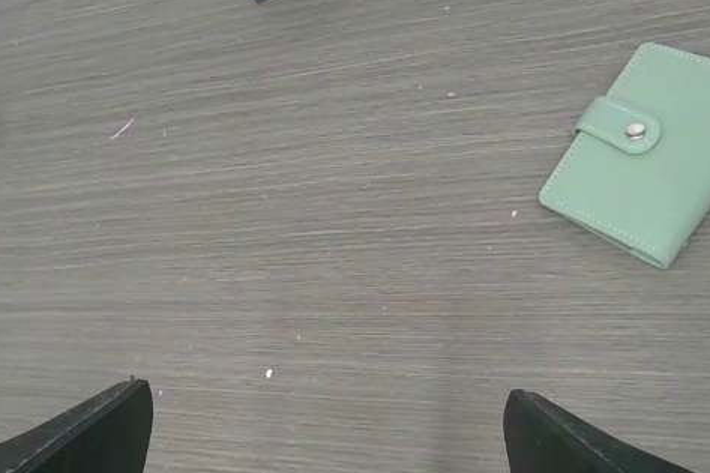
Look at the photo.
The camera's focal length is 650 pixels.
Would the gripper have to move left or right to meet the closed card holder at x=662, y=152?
For alignment with the closed card holder at x=662, y=152, the direction of travel is right.
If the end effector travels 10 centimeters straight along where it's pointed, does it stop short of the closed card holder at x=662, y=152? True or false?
True
